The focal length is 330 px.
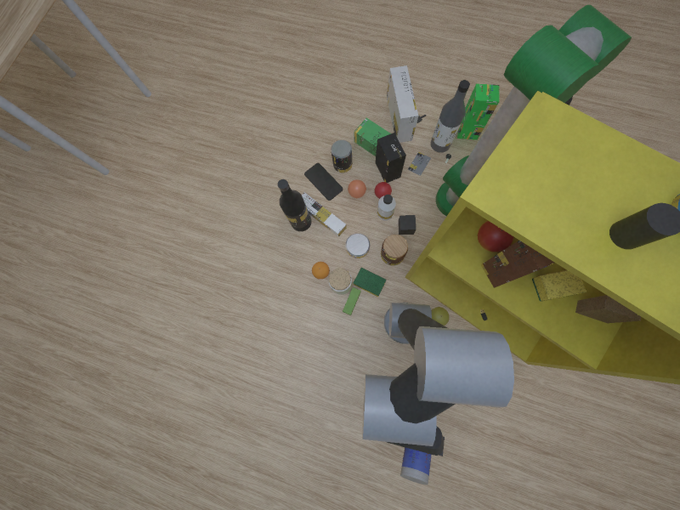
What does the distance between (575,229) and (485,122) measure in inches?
31.97

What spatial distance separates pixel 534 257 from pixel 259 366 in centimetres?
87.0

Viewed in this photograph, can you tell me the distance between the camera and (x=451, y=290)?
43.22 inches

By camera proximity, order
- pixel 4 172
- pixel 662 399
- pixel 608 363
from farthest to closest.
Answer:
pixel 4 172 → pixel 662 399 → pixel 608 363

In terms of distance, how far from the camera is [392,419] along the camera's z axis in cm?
50.1

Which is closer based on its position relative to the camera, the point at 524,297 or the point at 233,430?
the point at 524,297

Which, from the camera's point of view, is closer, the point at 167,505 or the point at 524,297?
the point at 524,297

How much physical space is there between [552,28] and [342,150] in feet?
2.18

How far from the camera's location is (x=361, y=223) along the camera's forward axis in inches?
47.00

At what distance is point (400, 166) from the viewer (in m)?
1.14

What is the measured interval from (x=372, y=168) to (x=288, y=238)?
41.2 cm

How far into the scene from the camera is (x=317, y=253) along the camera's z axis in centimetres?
117.4

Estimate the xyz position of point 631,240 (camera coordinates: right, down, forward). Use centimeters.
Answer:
(39.7, -1.9, 44.8)

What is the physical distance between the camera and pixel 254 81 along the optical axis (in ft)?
4.54

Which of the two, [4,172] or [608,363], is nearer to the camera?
[608,363]

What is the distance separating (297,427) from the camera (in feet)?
3.39

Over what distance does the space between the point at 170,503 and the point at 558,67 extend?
4.853 feet

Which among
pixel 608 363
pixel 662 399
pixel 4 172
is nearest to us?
pixel 608 363

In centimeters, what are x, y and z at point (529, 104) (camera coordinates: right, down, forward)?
(31.0, -24.6, 53.9)

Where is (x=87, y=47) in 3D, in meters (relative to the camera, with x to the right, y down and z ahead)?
(-1.135, -0.936, 1.484)

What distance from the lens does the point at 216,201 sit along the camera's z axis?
1251 mm

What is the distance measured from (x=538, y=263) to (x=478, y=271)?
0.21 m

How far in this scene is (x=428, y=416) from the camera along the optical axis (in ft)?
1.58
